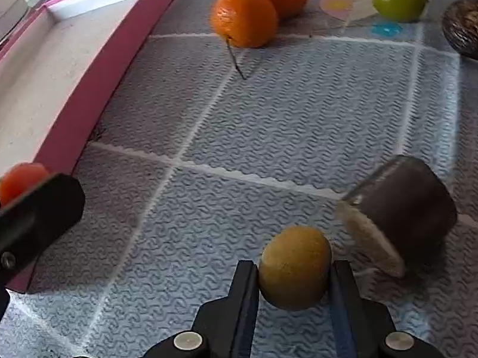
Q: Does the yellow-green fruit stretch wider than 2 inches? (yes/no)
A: no
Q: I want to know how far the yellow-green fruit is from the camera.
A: 4.3 inches, roughly.
